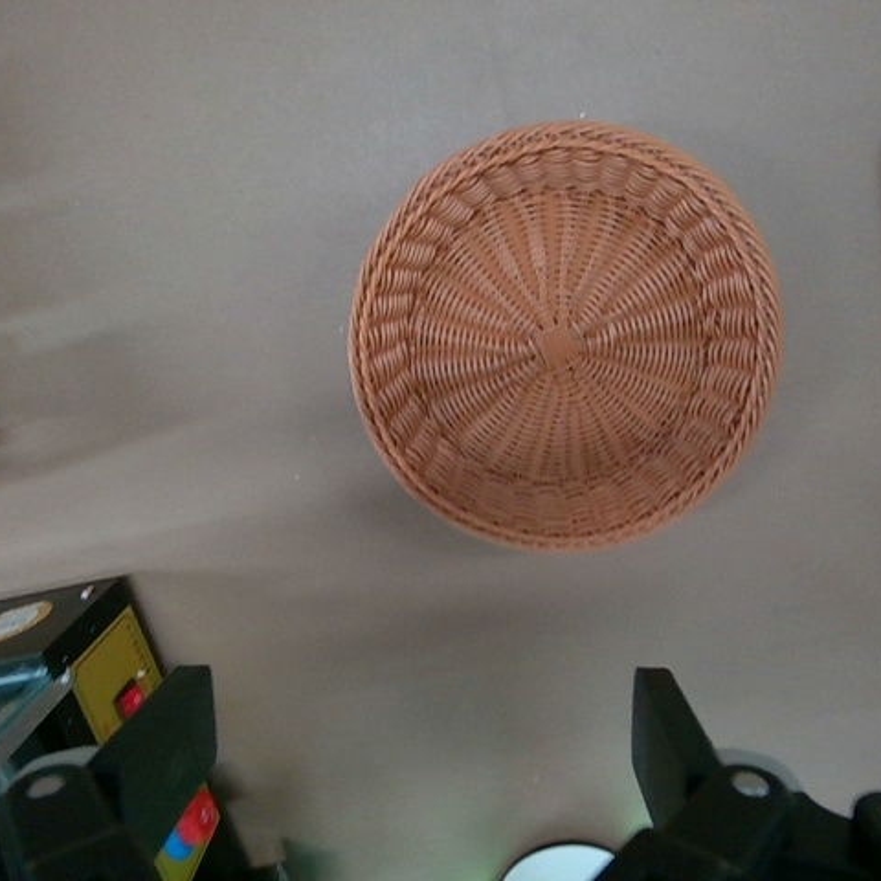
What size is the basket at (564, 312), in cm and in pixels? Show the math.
Actual size ≈ 28.5 cm
Edges: (351, 334), (779, 334)
Size in the image = 779 - 351 = 428 px
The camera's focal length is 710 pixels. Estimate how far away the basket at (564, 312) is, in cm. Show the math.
Depth = focal length · actual size / size in the image = 710 · 28.5 / 428 = 47.3 cm
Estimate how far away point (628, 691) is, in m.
0.626
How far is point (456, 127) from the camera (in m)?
0.491
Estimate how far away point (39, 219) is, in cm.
51.5
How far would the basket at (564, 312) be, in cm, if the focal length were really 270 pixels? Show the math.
Depth = focal length · actual size / size in the image = 270 · 28.5 / 428 = 18.0 cm
